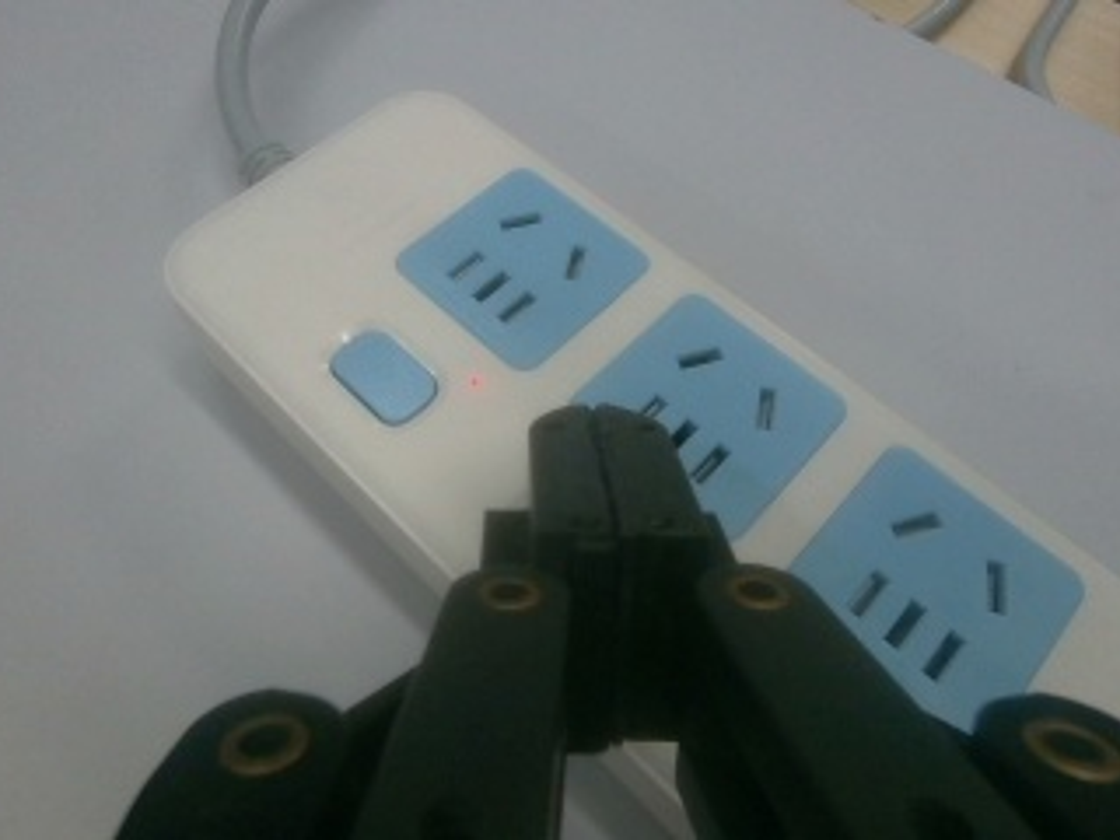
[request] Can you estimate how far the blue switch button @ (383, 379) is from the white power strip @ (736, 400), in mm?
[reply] 58
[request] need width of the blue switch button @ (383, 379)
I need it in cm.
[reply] 1.2
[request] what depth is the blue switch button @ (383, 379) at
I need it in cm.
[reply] 12.6
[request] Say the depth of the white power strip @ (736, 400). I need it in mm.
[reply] 125
